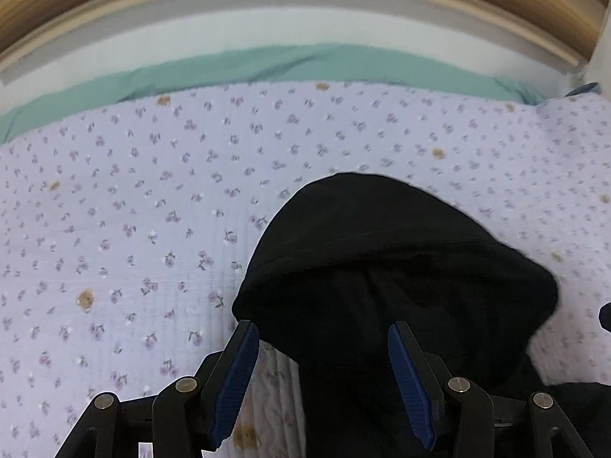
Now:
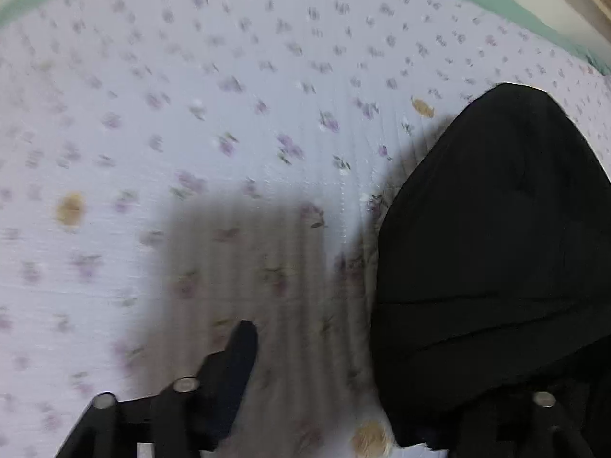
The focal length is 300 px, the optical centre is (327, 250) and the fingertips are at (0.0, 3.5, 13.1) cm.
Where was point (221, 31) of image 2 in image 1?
[170, 165]
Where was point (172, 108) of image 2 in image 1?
[141, 232]
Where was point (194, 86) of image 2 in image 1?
[154, 214]
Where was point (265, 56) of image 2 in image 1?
[199, 185]
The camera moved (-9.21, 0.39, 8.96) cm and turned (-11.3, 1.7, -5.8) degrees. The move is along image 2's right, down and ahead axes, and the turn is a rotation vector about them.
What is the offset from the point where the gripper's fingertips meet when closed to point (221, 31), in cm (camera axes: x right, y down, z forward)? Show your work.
Same point in image 1: (170, 165)
Lens distortion: large, but it has little effect on this depth
Corrected for the turn = (170, 165) rotated by (11.3, -1.7, 5.8) degrees = (158, 76)
Parallax in x = 158 - 221 = -63 px
Pixels from centre = 158 - 327 = -169 px
Depth = (focal length * move right - pixels from centre * move ahead) / parallax = (300 * (-9.21) - (-169) * 8.96) / (-63) = (-2763 - (-1514.24)) / (-63) = -1248.76 / (-63) = 19.8 cm
Right of the camera: about -9.3 cm
Down from the camera: about -19.2 cm
From the fingertips = (right, down, depth) - fingertips = (-9.3, -19.2, 19.8) - (0.0, 3.5, 13.1) = (-9.3, -22.7, 6.7) cm
Would closing now pinch that exact spot? no
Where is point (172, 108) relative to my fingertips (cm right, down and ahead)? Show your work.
Same point in image 1: (141, 232)
Lens distortion: too large to triangulate
Depth by eye: about 15.7 cm
Right of the camera: about -9.9 cm
Down from the camera: about -9.1 cm
From the fingertips = (right, down, depth) - fingertips = (-9.9, -9.1, 15.7) - (0.0, 3.5, 13.1) = (-9.9, -12.6, 2.6) cm
Would closing now pinch that exact spot? no
